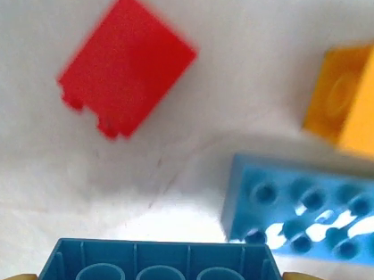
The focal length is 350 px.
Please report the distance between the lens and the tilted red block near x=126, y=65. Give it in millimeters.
115 mm.
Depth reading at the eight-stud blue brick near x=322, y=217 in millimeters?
123 mm.
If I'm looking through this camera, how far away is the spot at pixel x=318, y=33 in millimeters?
131 mm.
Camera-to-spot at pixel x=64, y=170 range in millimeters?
137 mm.
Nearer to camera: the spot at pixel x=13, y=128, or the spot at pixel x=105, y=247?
The spot at pixel x=105, y=247.
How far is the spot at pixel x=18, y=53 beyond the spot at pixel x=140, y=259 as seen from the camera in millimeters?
31 mm.
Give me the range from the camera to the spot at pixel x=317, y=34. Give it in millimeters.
131 mm.
